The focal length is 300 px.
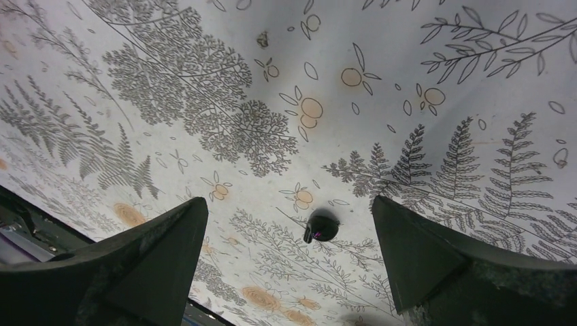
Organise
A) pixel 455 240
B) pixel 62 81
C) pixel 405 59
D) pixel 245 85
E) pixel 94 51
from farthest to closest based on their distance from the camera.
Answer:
pixel 62 81 → pixel 94 51 → pixel 245 85 → pixel 405 59 → pixel 455 240

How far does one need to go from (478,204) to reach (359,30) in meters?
0.099

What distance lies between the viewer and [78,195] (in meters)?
0.292

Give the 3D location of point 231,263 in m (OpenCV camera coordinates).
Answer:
(-0.054, 0.088, 0.266)

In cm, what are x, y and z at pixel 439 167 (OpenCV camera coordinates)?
(6.8, 0.0, 13.5)

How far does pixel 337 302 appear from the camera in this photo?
24.2cm

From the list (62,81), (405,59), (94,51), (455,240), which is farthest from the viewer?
(62,81)

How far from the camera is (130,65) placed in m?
0.162

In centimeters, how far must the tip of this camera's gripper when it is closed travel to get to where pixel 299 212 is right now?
4.1

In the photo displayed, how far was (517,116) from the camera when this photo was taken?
110mm

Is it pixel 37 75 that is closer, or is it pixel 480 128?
pixel 480 128

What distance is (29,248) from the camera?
0.460m

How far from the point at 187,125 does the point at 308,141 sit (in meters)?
0.076

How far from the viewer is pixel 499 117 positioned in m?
0.113

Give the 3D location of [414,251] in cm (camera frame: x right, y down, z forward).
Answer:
(4.2, 2.9, 9.9)

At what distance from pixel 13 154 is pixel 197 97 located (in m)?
0.257

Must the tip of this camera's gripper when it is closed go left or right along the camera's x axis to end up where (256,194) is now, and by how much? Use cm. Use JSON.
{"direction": "left", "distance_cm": 2.2}

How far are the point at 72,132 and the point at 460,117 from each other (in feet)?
0.852

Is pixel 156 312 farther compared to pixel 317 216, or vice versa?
pixel 317 216

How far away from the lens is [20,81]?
0.680 ft

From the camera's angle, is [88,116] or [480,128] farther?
[88,116]

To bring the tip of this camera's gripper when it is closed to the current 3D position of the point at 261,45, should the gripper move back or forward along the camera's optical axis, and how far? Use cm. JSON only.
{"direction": "back", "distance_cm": 2.1}

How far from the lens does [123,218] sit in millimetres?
286

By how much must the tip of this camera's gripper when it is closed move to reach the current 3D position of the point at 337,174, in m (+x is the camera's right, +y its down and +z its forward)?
(0.025, -0.014, 0.009)

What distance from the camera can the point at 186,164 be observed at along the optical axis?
0.654 feet

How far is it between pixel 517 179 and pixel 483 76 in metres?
0.051

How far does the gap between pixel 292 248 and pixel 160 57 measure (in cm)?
15.1
